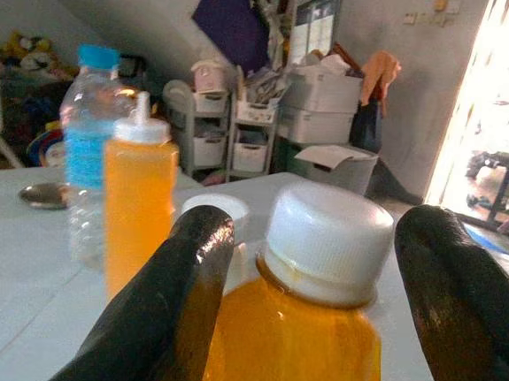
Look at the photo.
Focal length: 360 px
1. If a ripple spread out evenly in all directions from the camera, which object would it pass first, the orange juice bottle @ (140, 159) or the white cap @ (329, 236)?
the white cap
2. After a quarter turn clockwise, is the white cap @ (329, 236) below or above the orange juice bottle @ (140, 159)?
below
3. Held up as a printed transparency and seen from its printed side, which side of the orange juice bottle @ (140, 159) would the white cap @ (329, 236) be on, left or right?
right
